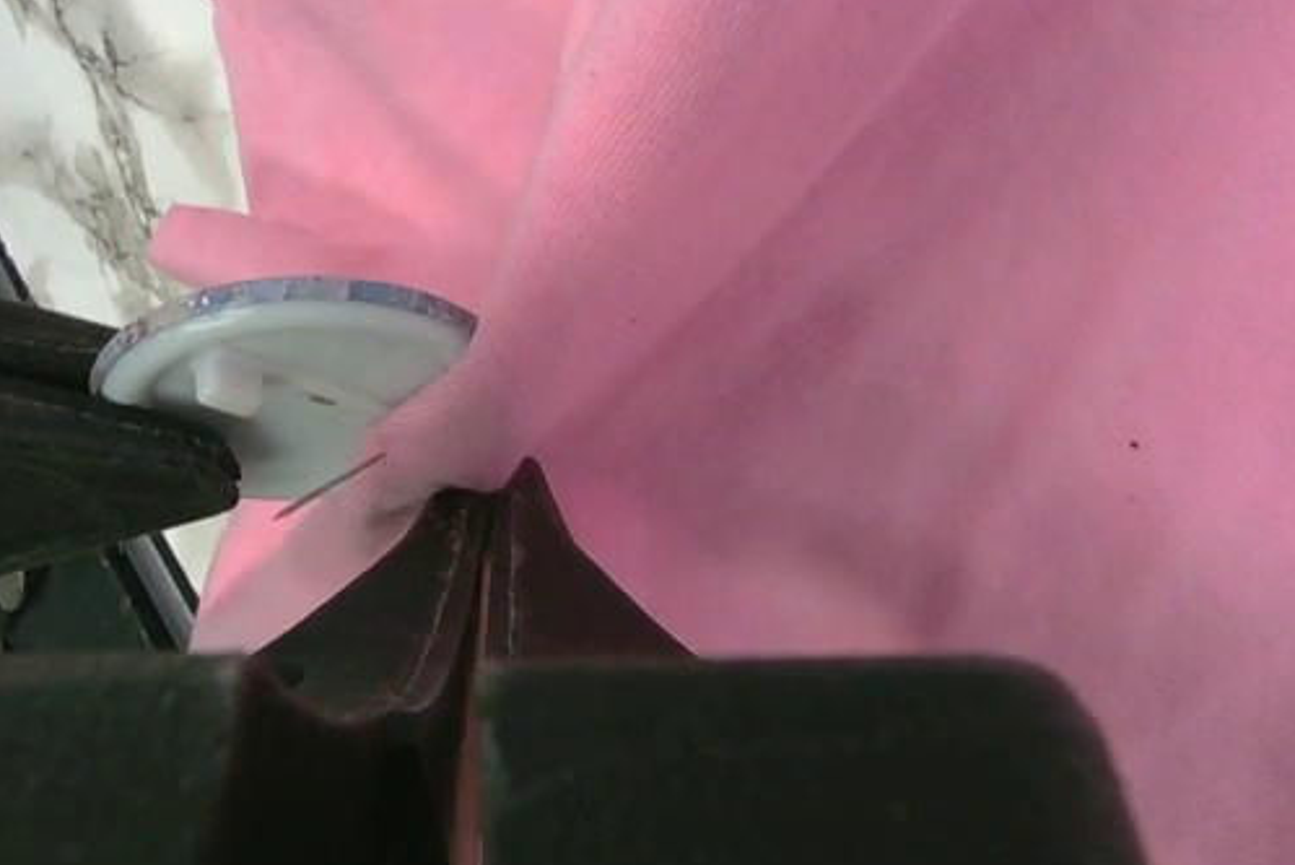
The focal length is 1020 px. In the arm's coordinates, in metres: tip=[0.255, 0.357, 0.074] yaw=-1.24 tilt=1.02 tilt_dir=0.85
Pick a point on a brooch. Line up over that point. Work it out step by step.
Brooch: pixel (286, 357)
Where the gripper would land: (688, 443)
Error right in the image ~ 0.018 m, after correcting for the viewing angle (in raw pixels, the point is left of the landing spot)
Error up in the image ~ 0.020 m
Image right, in the arm's axes = (cos(yaw), sin(yaw)) = (cos(-1.24), sin(-1.24)) = (0.325, -0.946)
Image up, in the arm's axes = (-sin(yaw), cos(yaw)) = (0.946, 0.325)
Move = error right * image right + error up * image up = 0.018 * (0.325, -0.946) + 0.020 * (0.946, 0.325) = (0.025, -0.011) m
Goal = tip + move = (0.255, 0.357) + (0.025, -0.011) = (0.280, 0.346) m
Distance to move = sqrt(0.025**2 + (-0.011)**2) = 0.027 m
Lined up to begin with (within 0.02 m)? 0.027 >= 0.02, so no
